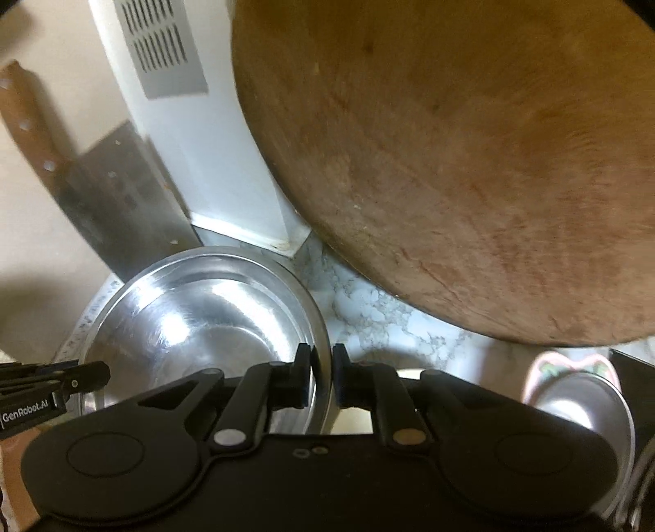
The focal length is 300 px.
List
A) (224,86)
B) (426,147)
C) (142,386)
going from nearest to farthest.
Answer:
(426,147)
(224,86)
(142,386)

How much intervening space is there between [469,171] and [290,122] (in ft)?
0.32

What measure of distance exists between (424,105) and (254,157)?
0.13 m

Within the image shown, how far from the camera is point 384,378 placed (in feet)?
0.29

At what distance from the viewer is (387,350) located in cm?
25.8

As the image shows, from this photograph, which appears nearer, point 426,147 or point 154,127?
point 426,147

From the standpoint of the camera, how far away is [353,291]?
0.975 feet

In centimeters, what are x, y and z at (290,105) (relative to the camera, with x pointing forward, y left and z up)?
(13.8, 1.8, 9.1)

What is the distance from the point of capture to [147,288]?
0.615ft

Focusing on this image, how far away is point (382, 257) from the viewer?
0.22 meters

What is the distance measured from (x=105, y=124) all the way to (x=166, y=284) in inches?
6.01

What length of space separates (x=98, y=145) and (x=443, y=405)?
27.1 centimetres

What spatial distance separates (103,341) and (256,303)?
0.12 m

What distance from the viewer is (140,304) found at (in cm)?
18.7

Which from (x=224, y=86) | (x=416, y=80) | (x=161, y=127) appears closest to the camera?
(x=416, y=80)

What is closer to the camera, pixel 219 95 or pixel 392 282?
pixel 219 95

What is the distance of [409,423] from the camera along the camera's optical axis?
2.41 inches

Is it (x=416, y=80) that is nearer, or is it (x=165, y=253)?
(x=416, y=80)

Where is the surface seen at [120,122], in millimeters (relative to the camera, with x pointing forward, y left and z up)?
(193, 179, 137)

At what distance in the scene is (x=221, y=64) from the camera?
0.14 meters

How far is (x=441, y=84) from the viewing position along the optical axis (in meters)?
0.10

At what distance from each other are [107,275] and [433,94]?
302 mm

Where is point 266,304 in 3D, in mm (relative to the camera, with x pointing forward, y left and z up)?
(187, 37, -15)
